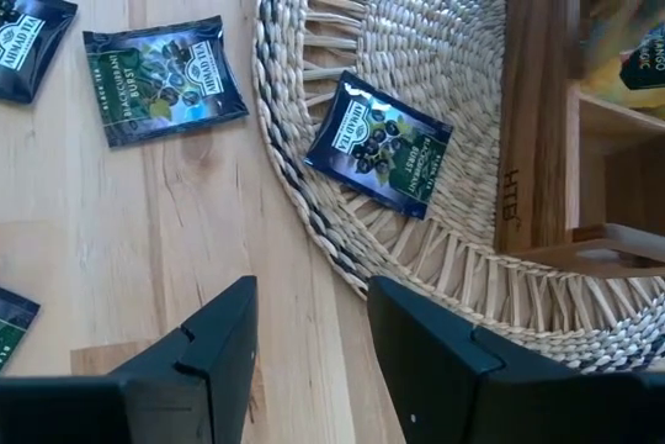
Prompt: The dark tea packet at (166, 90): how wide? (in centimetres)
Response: 7.1 centimetres.

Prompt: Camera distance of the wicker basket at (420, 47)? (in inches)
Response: 10.1 inches.

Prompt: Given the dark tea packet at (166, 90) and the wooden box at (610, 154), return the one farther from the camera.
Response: The wooden box.

